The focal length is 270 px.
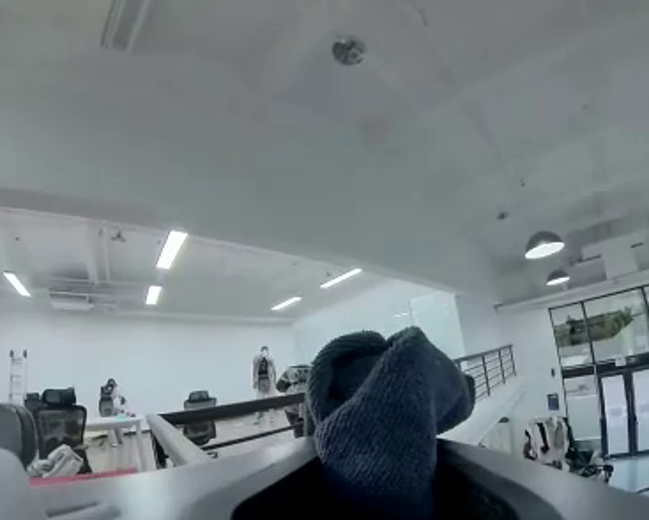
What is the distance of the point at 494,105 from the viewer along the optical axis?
233.1cm

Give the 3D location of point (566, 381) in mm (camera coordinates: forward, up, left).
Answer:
(4268, -2722, -5735)

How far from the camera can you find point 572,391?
4098 millimetres

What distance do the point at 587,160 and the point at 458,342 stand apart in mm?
3513

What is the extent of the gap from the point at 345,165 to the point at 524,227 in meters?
3.700

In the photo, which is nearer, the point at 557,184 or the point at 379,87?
the point at 379,87

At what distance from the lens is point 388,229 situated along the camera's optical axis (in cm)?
302.0

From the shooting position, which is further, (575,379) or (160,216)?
(575,379)

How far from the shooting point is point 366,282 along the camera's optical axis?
231.71 inches

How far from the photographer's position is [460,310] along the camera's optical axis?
4.258 m

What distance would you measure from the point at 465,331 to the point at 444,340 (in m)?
0.425

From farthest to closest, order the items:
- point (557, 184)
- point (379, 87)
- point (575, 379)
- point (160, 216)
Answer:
point (575, 379) → point (557, 184) → point (379, 87) → point (160, 216)

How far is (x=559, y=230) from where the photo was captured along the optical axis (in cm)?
411.7

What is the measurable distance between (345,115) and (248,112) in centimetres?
95.5

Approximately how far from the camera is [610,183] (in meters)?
2.808

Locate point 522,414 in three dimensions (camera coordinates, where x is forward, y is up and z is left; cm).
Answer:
(468.0, -373.6, -483.0)

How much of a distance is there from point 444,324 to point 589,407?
4593mm

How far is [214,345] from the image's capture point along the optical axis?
6641 mm

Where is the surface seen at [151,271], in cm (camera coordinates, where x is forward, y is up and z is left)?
(527.5, -12.5, 358.4)

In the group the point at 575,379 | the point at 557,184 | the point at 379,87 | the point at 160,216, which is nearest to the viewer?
the point at 160,216

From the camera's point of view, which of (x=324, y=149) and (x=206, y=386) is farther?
(x=206, y=386)

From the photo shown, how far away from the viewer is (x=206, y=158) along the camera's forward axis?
1.889m

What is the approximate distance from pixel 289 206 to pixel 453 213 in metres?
3.003
